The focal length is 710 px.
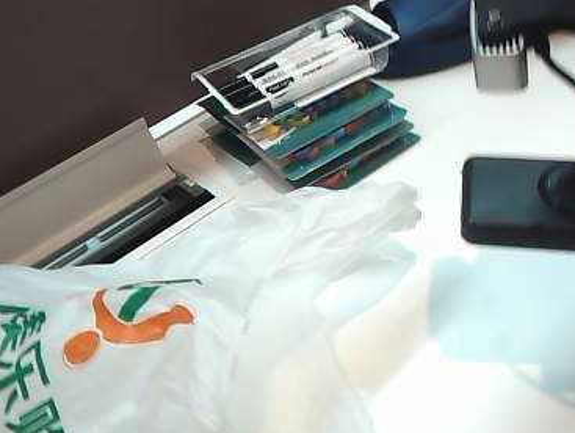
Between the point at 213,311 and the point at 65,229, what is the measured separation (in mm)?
450

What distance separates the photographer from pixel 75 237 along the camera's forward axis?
0.676 meters

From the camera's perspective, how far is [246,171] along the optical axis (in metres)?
0.687

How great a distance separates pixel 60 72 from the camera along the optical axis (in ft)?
2.173

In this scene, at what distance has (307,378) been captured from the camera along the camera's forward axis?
1.543 ft

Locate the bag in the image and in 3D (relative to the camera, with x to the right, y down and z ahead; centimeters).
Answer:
(204, 422), at (-2.9, 7.2, 24.7)

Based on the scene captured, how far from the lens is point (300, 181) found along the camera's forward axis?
62.7 cm

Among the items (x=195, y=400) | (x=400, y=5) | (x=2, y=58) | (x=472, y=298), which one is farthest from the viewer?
(x=400, y=5)

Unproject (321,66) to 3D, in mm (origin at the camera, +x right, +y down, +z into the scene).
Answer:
(32, -137, 657)

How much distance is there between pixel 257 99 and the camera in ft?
2.103

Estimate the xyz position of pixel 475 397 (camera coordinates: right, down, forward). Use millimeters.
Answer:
(117, 113, 434)

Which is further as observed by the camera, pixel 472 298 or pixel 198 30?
pixel 198 30

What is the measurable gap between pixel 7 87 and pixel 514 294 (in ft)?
1.506

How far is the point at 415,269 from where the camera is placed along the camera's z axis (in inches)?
20.94

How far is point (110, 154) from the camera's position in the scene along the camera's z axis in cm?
68.8

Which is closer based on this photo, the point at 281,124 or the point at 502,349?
the point at 502,349

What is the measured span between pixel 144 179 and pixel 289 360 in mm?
302

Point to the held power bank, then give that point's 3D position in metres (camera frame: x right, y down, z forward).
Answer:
(513,204), at (0.121, -0.006, 0.376)
